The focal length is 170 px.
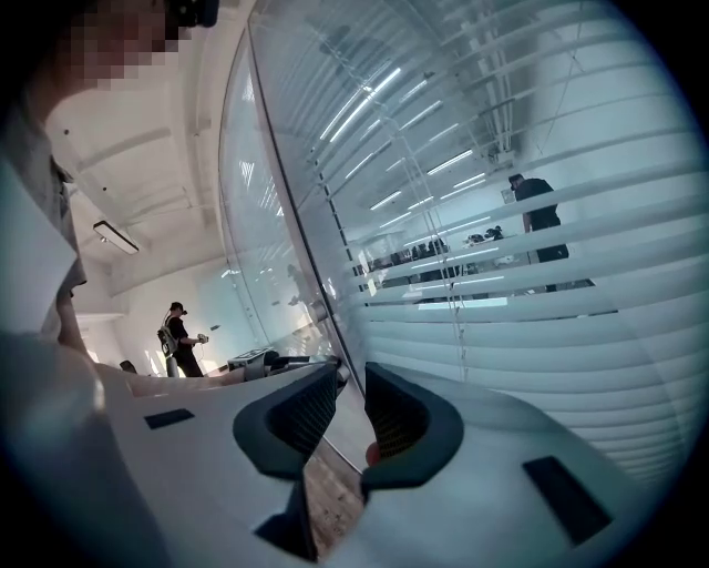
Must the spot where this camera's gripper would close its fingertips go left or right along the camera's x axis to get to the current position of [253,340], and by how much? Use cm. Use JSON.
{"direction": "left", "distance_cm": 250.5}

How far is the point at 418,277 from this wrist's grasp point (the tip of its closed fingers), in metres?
0.10

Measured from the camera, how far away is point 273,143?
0.23 meters

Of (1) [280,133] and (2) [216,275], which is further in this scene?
(2) [216,275]

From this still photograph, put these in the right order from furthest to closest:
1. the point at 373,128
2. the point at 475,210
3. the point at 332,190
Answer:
the point at 332,190
the point at 373,128
the point at 475,210

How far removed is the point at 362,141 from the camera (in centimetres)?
14.6

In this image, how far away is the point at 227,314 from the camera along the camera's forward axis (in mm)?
3501

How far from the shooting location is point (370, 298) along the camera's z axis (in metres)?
0.21

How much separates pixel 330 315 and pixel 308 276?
0.229 ft

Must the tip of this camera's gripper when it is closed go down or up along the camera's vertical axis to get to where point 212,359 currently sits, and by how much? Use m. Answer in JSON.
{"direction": "down", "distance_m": 1.792}

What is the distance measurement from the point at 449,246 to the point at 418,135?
97mm

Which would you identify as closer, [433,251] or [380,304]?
[433,251]

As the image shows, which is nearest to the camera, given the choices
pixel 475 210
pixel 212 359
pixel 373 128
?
pixel 475 210

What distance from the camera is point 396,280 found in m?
0.18

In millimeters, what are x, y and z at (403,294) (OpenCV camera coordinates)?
(56, 15, 175)

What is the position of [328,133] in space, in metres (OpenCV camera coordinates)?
(-0.030, -0.189, 0.173)

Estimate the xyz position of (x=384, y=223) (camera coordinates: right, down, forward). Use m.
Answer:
(0.034, -0.060, 0.168)

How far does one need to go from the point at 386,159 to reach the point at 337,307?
202 mm

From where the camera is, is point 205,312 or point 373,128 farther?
point 205,312

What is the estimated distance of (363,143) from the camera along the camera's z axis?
14.6 centimetres

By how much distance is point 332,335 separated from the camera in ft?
0.86

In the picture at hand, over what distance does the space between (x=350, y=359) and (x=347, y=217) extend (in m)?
0.21

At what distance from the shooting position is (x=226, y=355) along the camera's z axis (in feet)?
10.69

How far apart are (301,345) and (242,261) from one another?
0.84m

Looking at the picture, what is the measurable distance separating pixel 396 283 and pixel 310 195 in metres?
0.18

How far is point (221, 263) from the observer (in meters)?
3.60

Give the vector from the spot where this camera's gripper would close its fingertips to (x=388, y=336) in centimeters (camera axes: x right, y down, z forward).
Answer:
(5.3, 1.9, 10.0)
